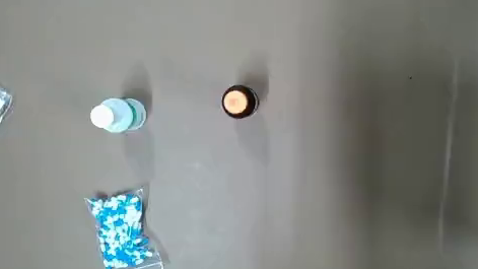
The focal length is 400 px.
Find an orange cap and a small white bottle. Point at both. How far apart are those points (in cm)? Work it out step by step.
Orange cap: at (239, 103), depth ≈ 49.5 cm
Small white bottle: at (119, 117), depth ≈ 51.2 cm
Offset across the image ≈ 16.0 cm
Depth offset = 51.2 − 49.5 = 1.7 cm
Distance = √(offset across the image² + depth offset²) = √(16.0² + 1.7²) = 16.1 cm
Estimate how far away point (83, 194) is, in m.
0.608
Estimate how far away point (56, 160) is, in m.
0.600
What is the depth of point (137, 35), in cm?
57.7
